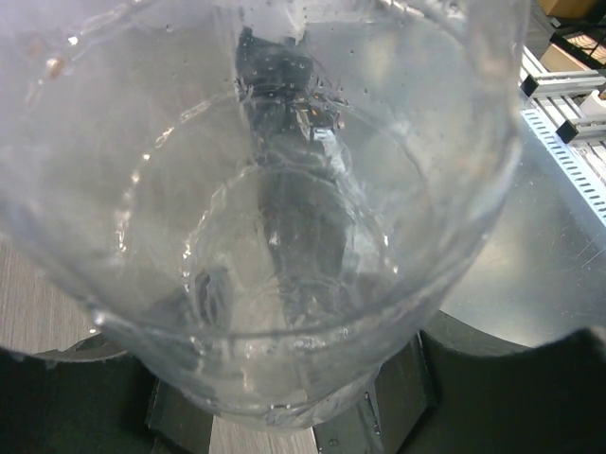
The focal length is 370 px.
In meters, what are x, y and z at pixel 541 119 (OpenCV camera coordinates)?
(0.394, -0.182, 0.610)

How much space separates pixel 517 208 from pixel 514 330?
0.18 m

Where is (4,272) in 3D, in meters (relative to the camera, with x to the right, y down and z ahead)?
(-0.310, 0.045, 0.380)

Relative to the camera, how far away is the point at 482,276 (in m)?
0.45

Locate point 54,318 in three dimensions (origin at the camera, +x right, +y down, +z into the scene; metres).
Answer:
(-0.247, 0.088, 0.363)

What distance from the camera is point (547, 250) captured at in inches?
18.70

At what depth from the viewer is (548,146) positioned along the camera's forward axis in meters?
0.58

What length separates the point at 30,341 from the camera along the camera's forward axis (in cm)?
35.0

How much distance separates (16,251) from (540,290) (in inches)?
23.43

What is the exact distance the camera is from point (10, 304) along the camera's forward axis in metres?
0.36

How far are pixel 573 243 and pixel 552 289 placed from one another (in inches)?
3.48

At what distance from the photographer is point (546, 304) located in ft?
1.42

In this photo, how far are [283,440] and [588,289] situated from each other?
403mm

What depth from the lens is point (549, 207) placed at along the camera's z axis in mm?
516

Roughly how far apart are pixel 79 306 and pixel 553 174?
25.44 inches

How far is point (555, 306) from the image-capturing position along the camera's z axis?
432 millimetres

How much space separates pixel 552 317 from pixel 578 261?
0.10 m

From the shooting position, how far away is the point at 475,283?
440mm
